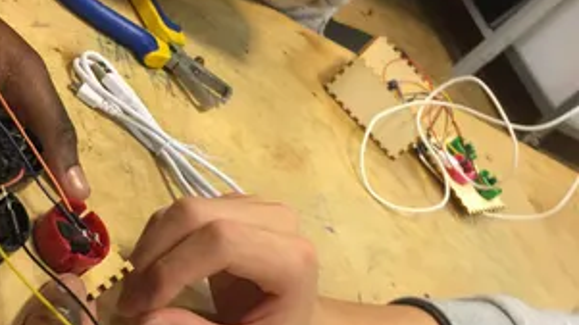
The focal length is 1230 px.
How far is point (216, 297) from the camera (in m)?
0.673
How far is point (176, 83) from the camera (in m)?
0.746
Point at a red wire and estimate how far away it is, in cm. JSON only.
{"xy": [16, 120], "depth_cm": 60.3}
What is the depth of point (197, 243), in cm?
60.4
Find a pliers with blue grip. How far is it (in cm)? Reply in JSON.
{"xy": [127, 31], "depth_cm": 73.0}
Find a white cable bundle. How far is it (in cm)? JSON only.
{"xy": [145, 125], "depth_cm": 69.7}
